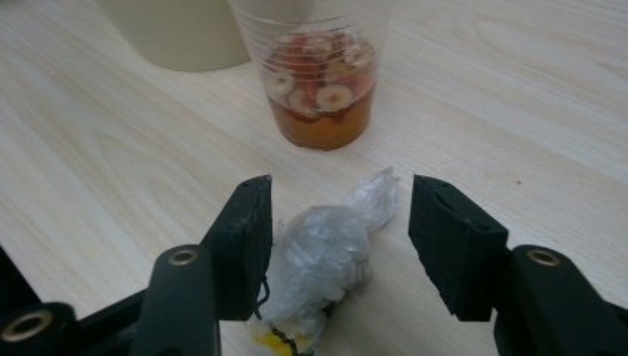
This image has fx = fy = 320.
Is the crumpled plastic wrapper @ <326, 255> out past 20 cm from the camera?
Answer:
no
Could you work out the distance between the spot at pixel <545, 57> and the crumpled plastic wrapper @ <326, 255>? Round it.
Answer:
17 cm
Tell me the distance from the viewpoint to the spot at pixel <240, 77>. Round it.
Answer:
19 cm
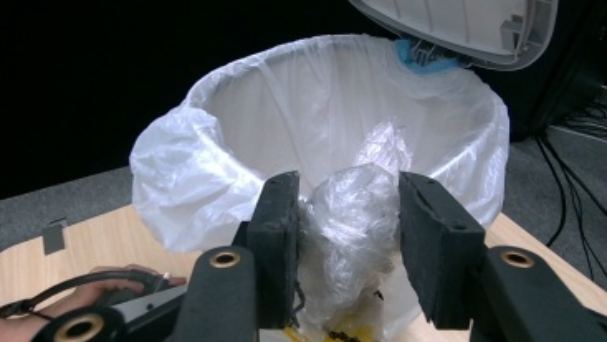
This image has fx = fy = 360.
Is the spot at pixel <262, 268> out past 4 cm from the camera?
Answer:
yes
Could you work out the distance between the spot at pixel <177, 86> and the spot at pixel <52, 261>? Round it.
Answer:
72 cm
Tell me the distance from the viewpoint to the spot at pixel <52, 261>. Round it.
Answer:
43 cm
